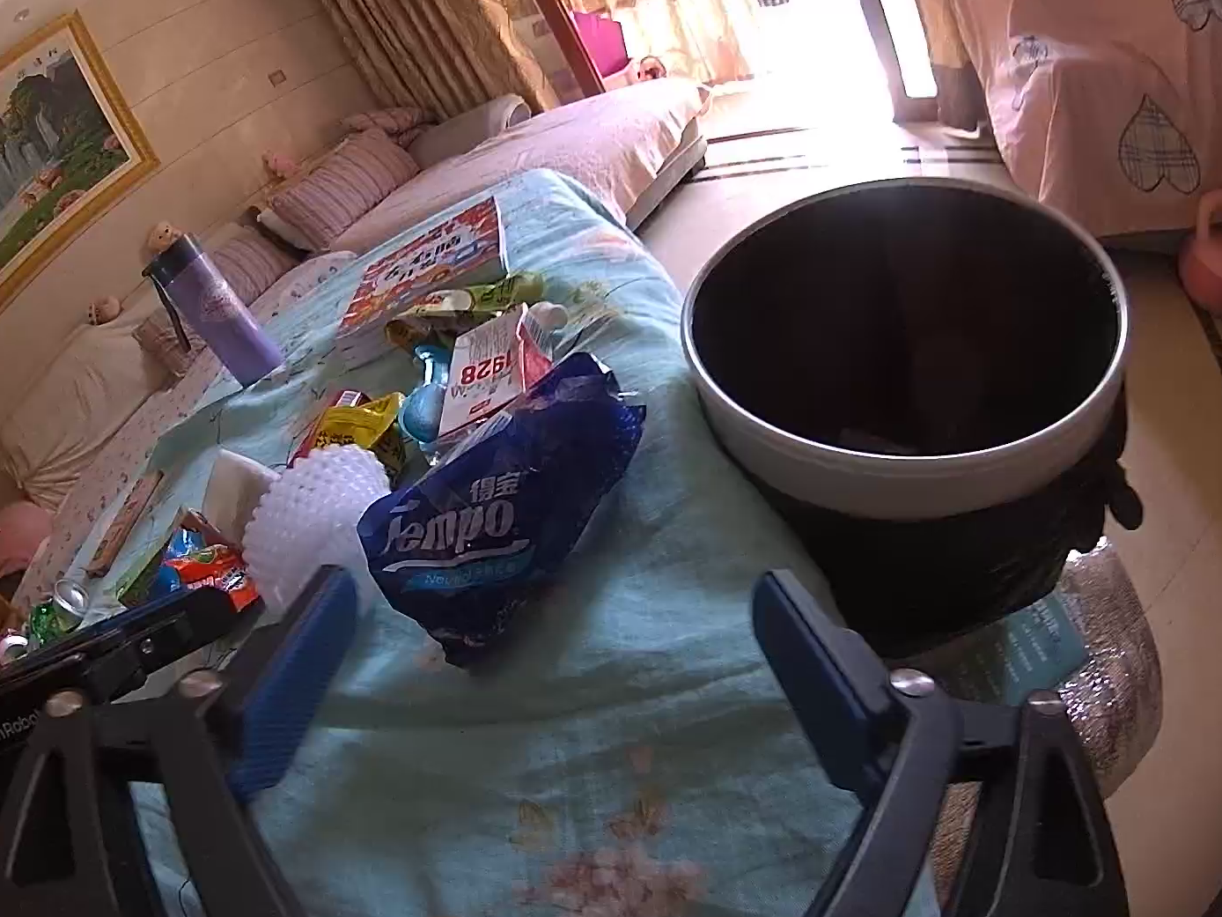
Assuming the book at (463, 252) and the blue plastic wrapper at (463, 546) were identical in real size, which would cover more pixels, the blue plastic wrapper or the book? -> The blue plastic wrapper.
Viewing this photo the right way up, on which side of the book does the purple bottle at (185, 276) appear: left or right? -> Left.
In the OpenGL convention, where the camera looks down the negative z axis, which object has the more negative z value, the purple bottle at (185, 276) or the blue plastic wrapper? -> The purple bottle.
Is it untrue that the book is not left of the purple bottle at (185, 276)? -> No.
